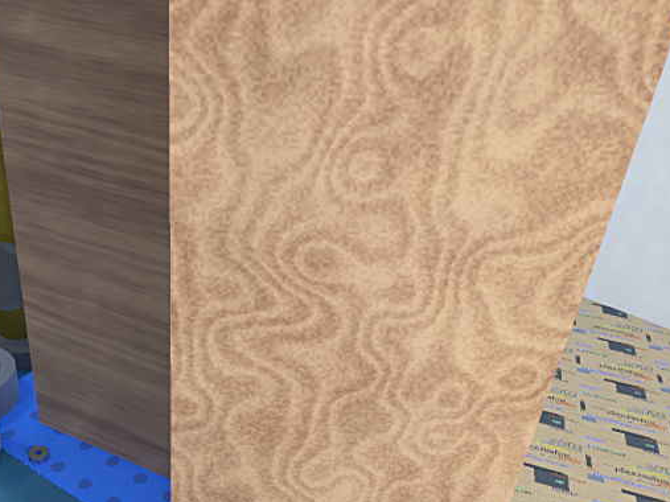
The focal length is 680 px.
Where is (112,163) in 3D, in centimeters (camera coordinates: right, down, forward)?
(-20.6, -8.2, 61.6)

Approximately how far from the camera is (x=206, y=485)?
0.438 metres

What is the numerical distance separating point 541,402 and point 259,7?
0.937ft

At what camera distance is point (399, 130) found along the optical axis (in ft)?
1.109

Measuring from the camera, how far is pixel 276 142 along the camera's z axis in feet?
1.095

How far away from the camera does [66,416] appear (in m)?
0.798

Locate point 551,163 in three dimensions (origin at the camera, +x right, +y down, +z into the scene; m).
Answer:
(0.107, -0.043, 0.354)

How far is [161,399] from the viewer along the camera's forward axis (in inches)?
28.46

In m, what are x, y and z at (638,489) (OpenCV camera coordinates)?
(0.921, 0.730, 2.153)

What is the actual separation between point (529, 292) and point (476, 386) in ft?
0.226

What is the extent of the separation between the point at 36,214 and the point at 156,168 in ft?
0.563

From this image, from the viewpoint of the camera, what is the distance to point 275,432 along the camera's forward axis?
0.422 m

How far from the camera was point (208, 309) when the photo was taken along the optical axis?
1.230 feet

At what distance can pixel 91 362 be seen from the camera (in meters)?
0.740

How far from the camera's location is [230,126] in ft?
1.075
